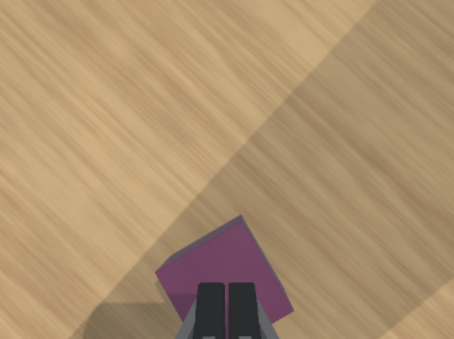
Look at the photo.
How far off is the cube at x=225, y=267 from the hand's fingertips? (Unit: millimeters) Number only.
57
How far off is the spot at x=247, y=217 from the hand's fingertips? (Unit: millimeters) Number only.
103
